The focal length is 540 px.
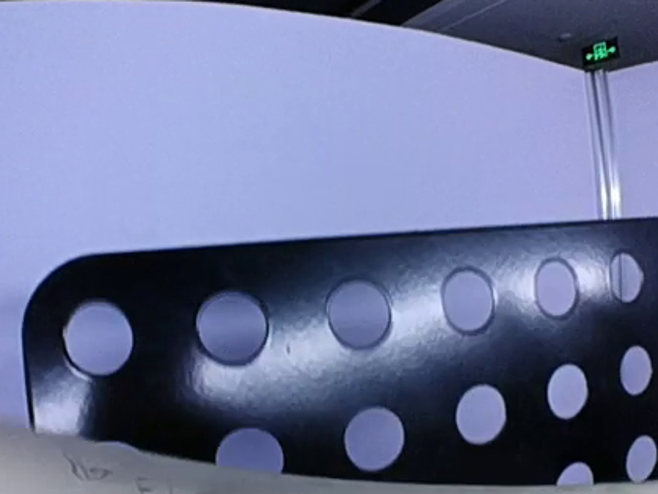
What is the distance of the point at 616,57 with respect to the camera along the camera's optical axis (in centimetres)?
328.1

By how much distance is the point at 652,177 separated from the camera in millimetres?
716

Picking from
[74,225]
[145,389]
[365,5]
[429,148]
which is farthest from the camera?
[365,5]

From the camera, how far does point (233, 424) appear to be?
16.2cm

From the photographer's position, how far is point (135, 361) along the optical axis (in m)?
0.157

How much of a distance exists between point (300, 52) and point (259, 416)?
456 millimetres

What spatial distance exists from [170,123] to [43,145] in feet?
0.397

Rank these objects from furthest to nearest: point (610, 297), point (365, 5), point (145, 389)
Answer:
point (365, 5), point (610, 297), point (145, 389)

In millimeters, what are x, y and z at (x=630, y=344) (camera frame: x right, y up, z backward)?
(135, -44, -212)

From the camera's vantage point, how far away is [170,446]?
0.510 feet

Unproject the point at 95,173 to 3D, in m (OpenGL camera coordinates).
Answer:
(-0.210, 0.066, -0.447)

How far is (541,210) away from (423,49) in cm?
28.3

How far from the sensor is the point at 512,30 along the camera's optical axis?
3.249m

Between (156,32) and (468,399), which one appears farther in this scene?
(156,32)

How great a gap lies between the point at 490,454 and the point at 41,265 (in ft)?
1.310

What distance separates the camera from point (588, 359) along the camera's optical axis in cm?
20.4

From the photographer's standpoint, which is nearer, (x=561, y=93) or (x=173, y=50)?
(x=173, y=50)

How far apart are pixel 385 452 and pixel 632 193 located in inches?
29.81

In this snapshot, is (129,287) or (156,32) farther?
(156,32)

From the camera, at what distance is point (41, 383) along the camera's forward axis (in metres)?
0.147

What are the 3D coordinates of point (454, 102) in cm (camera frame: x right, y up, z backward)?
(15.6, 18.1, -64.2)

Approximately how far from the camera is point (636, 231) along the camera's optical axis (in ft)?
0.733

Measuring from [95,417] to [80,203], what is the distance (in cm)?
34.0
